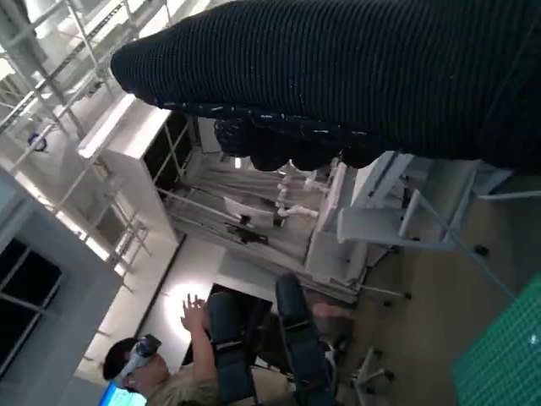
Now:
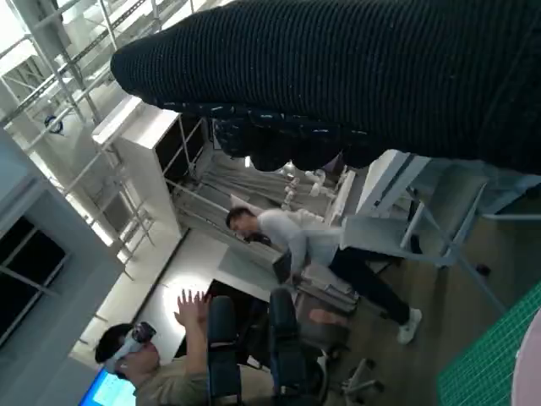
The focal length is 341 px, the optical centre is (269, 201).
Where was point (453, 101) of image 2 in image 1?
on the gripper
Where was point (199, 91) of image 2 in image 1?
on the gripper
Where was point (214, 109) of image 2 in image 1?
on the gripper
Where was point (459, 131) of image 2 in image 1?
on the gripper
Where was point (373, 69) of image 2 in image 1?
on the gripper
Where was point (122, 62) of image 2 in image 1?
on the gripper
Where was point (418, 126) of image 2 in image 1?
on the gripper
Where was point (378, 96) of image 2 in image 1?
on the gripper
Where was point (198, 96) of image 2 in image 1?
on the gripper
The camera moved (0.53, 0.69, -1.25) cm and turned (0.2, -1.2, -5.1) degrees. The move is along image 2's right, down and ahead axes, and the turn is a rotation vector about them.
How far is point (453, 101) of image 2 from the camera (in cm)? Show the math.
In image 1: it moves with the camera, so can't triangulate
Depth by eye ≈ 6.2 cm
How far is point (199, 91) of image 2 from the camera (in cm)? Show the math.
In image 1: it moves with the camera, so can't triangulate
Depth by eye ≈ 8.3 cm
